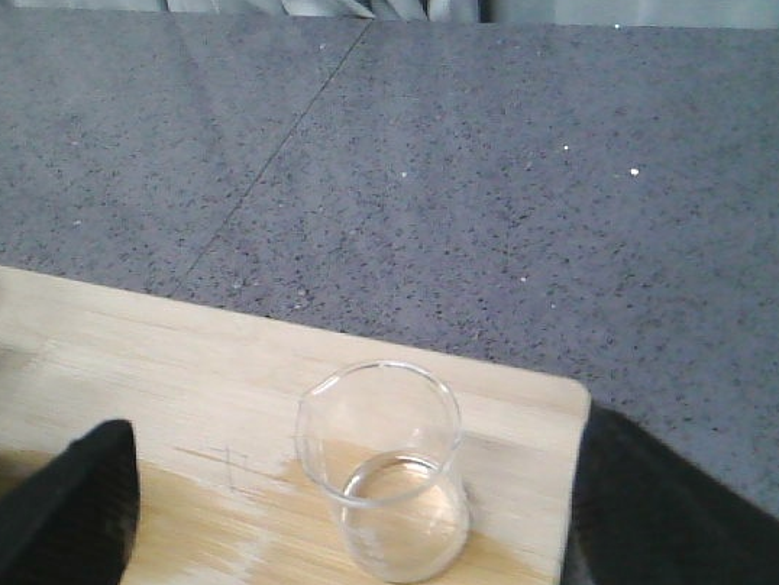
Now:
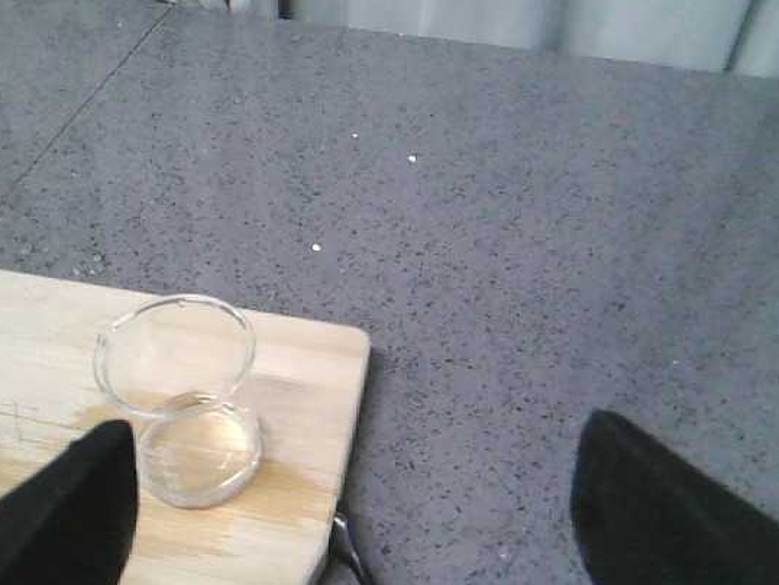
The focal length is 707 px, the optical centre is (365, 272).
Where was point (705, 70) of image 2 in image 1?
out of view
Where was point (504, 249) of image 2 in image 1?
[755, 280]
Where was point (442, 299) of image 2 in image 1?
[676, 342]
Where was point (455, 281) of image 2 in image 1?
[692, 320]
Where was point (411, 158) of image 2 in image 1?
[633, 171]
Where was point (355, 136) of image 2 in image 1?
[566, 149]
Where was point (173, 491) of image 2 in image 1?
[376, 561]
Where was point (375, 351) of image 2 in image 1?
[596, 404]
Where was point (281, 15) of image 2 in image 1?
[482, 19]
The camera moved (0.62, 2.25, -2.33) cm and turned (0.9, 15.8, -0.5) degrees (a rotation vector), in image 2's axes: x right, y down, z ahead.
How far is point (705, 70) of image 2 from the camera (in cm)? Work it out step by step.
Same point in image 1: out of view, so can't triangulate
Estimated depth ≈ 54.3 cm
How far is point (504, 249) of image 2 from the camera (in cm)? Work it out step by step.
Same point in image 1: (755, 280)
Lens distortion: small
Corrected for the turn = (755, 280) rotated by (-0.9, -15.8, 0.5) degrees = (529, 292)
Shift in y = 292 − 249 = 43 px
Pixels from centre = 292 − 272 = 20 px
Depth = (focal length × move down − pixels from centre × move ahead) / shift = (707 × 2.25 − 20 × (-2.33)) / 43 = (1590.75 − (-46.6)) / 43 = 1637.35 / 43 = 38.1 cm
